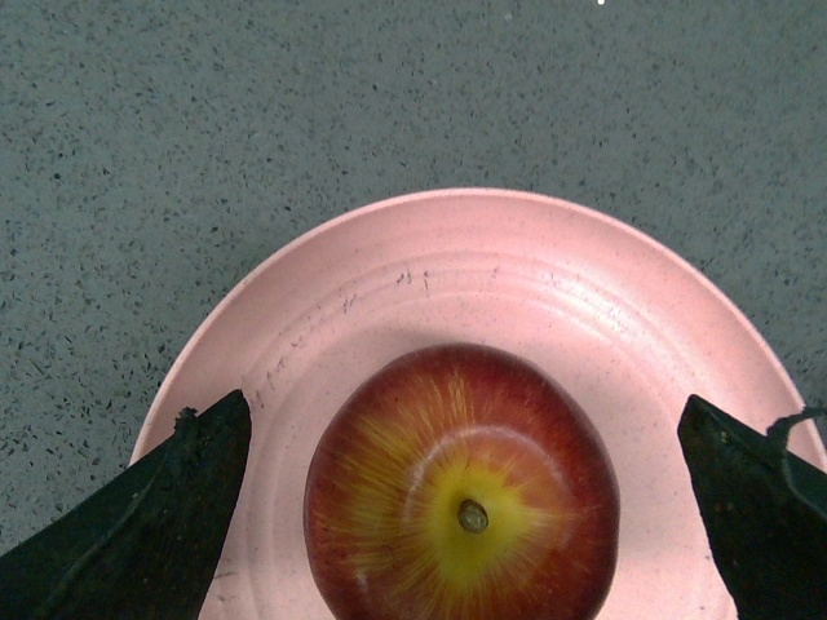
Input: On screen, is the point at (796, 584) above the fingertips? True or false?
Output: False.
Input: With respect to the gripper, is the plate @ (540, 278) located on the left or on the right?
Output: Right, as far as I can tell.
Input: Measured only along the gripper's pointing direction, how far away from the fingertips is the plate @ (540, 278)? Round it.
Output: About 0.10 m along the axis.
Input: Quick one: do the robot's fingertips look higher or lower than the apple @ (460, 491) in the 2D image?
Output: The robot's fingertips are higher in the 2D image.
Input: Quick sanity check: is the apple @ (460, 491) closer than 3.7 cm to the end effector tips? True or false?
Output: true
